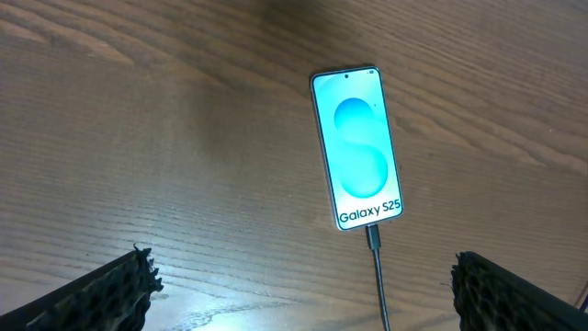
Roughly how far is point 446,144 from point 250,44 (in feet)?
0.726

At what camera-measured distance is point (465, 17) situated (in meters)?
0.316

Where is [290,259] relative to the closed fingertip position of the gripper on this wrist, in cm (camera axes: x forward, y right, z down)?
(17.7, -0.4, 5.2)

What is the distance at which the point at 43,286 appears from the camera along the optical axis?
224 mm

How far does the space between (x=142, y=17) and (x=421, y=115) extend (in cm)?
26.8

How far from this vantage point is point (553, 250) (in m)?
0.352

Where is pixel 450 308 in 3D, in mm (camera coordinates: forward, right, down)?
(317, 165, 153)

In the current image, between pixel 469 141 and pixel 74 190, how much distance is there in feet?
1.220

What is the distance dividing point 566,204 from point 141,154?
46.8cm

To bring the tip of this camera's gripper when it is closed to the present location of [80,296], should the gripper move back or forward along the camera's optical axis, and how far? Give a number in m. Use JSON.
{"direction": "back", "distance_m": 0.031}

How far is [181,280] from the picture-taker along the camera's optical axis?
250mm

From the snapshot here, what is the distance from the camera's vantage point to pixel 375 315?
0.969ft

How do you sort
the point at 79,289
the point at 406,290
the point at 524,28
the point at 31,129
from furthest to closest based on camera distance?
the point at 524,28
the point at 406,290
the point at 31,129
the point at 79,289

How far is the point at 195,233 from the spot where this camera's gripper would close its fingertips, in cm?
17.9

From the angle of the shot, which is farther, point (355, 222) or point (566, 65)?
point (566, 65)

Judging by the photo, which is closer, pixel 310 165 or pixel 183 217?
pixel 183 217

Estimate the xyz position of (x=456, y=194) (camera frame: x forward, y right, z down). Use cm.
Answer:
(31.6, 17.0, 3.0)

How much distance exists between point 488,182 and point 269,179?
0.243 metres

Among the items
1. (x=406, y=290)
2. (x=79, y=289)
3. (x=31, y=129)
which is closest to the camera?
(x=79, y=289)

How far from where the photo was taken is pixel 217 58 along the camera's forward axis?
9.95 inches

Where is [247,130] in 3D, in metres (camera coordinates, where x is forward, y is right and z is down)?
(0.260, -0.043, -0.031)

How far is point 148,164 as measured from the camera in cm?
24.1

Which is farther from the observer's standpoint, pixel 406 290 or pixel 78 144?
pixel 406 290

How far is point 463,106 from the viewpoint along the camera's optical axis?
0.317 meters

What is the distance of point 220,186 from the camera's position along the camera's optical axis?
10.07 inches

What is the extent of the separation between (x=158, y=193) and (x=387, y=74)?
0.237m

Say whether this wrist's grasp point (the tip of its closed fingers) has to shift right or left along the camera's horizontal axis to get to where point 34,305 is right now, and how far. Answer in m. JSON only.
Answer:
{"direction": "left", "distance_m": 0.052}
